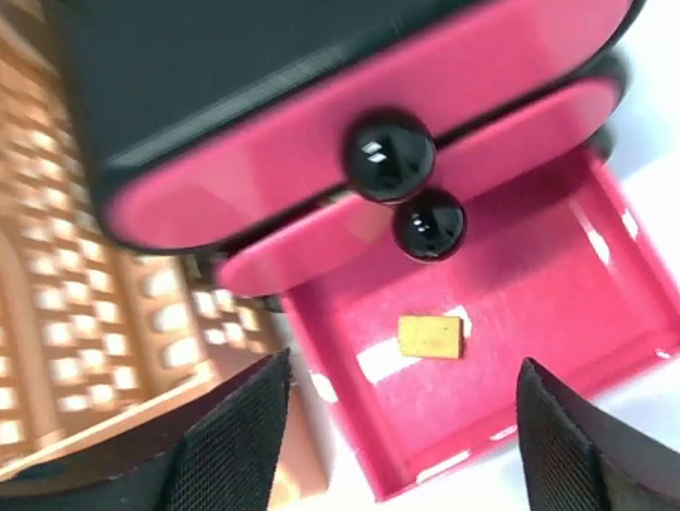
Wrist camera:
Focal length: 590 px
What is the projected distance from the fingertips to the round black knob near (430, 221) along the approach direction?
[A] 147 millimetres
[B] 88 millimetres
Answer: [B]
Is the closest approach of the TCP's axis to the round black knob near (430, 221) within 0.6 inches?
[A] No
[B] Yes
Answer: [A]
